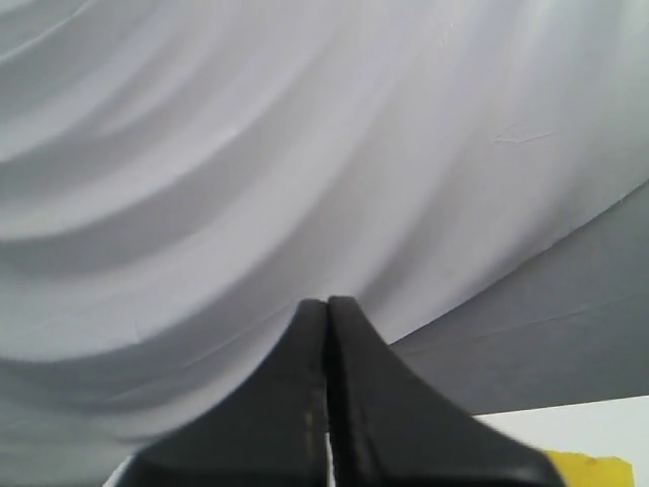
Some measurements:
How far does the sponge seen at [593, 467] sit from the gripper fingertips? [cm] 39.4 cm
